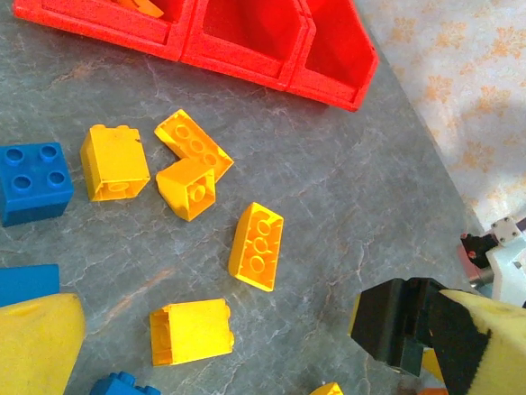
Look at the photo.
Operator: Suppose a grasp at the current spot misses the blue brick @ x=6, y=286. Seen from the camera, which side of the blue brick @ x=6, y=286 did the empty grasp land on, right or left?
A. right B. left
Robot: A.
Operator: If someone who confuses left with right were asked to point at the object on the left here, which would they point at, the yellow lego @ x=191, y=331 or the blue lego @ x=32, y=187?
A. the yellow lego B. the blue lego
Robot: A.
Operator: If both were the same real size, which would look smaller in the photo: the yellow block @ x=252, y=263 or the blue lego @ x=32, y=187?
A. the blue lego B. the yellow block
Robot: B.
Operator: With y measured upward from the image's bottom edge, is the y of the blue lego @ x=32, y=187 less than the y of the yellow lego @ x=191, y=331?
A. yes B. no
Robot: B.
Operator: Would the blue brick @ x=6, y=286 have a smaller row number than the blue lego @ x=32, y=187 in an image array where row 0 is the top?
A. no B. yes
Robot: A.
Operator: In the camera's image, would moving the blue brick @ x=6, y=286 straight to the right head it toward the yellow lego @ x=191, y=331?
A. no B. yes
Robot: B.
